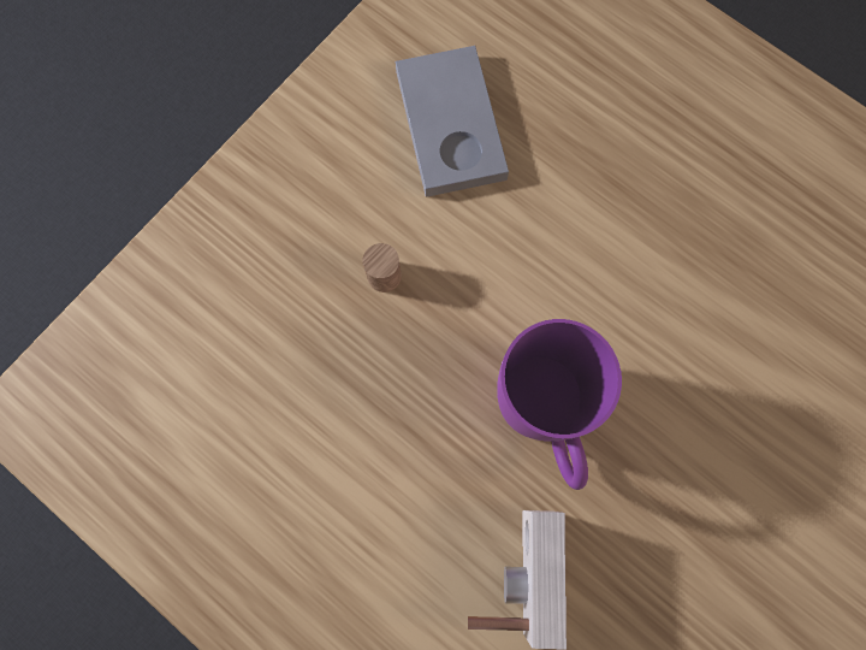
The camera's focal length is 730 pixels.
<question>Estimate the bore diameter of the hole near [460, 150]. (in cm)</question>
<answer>About 3.6 cm.</answer>
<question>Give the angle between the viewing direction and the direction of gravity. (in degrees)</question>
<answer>About 13°.</answer>
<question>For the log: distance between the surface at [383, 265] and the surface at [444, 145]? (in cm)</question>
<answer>About 13.2 cm.</answer>
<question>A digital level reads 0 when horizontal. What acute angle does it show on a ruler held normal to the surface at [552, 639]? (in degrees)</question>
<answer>About 90°.</answer>
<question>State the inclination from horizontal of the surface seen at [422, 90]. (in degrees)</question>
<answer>About 0°.</answer>
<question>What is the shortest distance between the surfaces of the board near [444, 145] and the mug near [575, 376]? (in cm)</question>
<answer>About 15.3 cm.</answer>
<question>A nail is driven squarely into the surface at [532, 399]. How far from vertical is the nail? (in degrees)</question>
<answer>About 0°.</answer>
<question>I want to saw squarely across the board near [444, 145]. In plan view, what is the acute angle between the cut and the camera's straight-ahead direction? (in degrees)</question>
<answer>About 77°.</answer>
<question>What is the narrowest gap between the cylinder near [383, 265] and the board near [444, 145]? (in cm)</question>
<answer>About 6.4 cm.</answer>
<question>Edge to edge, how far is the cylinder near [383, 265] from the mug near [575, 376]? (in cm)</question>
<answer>About 11.1 cm.</answer>
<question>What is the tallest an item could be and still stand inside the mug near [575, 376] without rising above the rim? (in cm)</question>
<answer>About 9.8 cm.</answer>
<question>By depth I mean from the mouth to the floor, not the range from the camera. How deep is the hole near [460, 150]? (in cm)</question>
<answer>About 0.8 cm.</answer>
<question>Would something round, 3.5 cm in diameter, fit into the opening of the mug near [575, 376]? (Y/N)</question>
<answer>Y.</answer>
